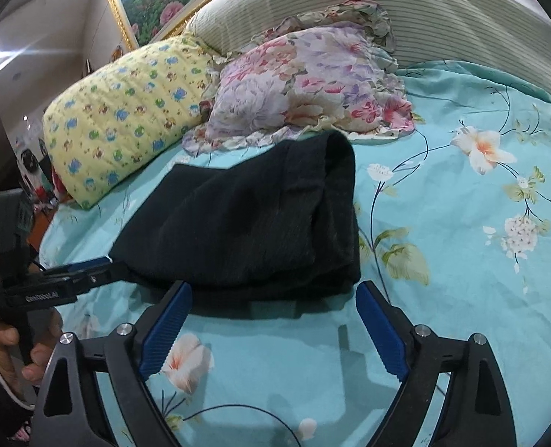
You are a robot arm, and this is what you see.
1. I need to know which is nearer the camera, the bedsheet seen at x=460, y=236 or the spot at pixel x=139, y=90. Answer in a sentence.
Between the bedsheet seen at x=460, y=236 and the spot at pixel x=139, y=90, the one that comes first in depth is the bedsheet seen at x=460, y=236.
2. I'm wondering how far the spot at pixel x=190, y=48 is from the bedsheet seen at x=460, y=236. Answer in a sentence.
The distance of the bedsheet seen at x=460, y=236 from the spot at pixel x=190, y=48 is about 713mm.
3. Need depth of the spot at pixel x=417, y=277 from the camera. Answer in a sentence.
The spot at pixel x=417, y=277 sits 143mm from the camera.
